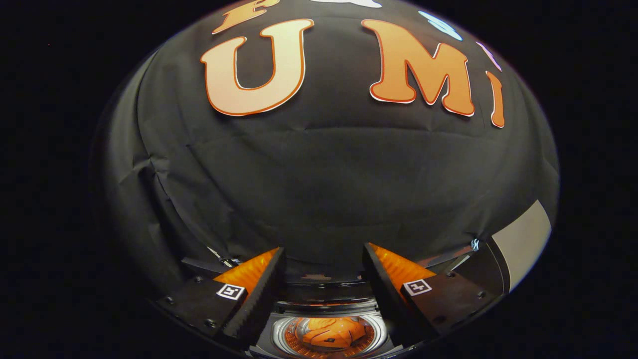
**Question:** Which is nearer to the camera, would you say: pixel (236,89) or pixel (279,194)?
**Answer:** pixel (236,89)

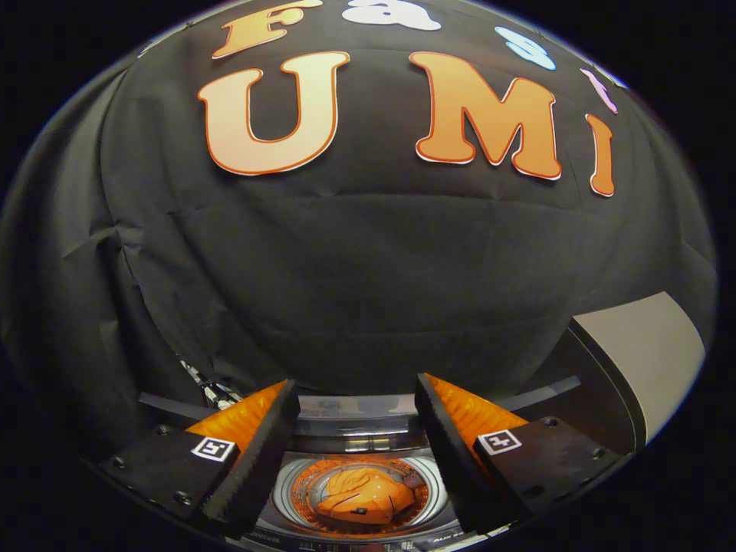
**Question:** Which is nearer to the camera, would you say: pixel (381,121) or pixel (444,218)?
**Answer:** pixel (381,121)

